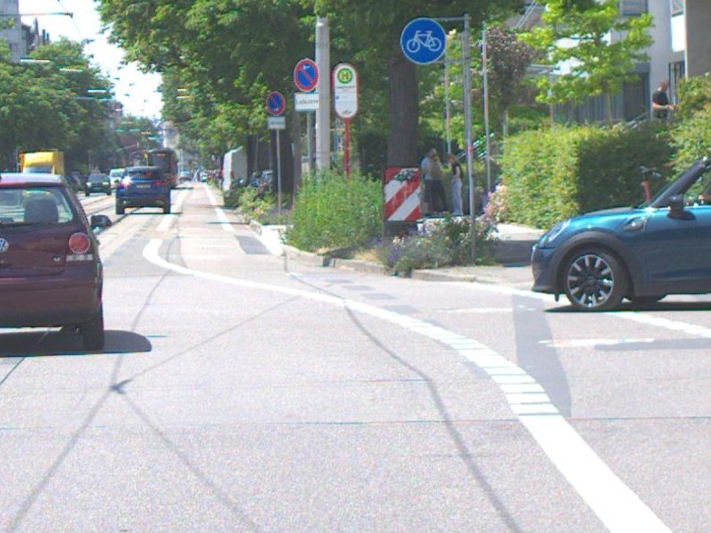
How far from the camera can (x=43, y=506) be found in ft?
47.1

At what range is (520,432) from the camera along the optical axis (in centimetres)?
1797

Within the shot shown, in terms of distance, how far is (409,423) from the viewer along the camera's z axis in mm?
18722

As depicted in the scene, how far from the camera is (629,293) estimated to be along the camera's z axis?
29.1 m

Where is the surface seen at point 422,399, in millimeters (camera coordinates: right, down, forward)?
(431, 853, 20080)

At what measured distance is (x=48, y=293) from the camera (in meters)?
24.1

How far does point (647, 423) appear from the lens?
1847 centimetres

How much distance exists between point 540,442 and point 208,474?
2301 millimetres

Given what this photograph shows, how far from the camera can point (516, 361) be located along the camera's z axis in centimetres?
2348

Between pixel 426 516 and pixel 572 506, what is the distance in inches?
30.8

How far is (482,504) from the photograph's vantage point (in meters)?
14.5

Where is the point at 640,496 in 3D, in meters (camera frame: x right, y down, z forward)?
(1.35, 1.08, 14.88)

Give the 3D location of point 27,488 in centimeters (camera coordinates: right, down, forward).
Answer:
(-160, 108, 1518)

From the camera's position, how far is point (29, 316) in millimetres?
24205
